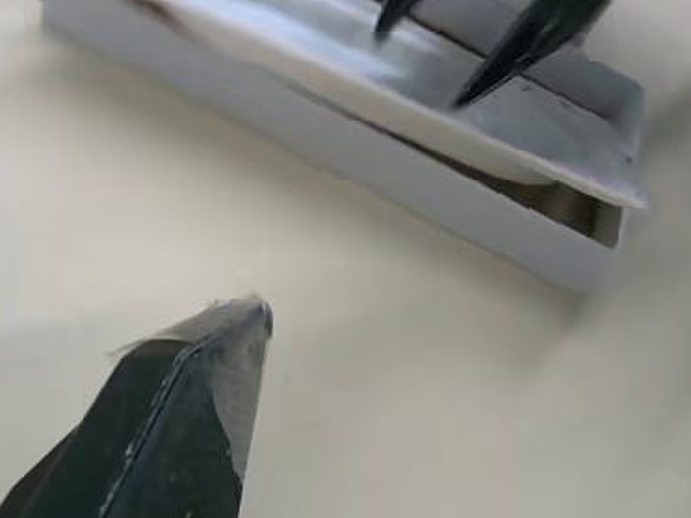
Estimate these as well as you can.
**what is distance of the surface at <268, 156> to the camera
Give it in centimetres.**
about 20.5 centimetres

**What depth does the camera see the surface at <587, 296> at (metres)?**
about 0.198 metres

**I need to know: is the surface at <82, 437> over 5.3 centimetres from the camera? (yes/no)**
yes

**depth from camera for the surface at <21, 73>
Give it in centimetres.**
about 19.7 centimetres

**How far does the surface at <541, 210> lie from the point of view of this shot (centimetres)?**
about 20.7 centimetres

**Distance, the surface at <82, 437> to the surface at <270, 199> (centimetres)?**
about 13.3 centimetres

